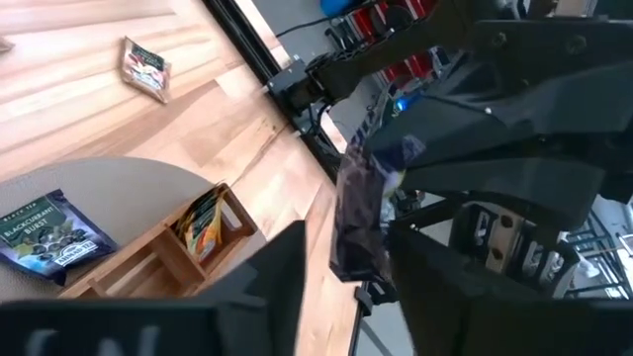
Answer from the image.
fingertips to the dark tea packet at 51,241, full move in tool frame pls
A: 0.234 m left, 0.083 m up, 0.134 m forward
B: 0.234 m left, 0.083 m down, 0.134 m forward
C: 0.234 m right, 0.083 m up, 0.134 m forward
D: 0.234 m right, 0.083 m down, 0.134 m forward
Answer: B
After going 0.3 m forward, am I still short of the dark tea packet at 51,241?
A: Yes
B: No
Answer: B
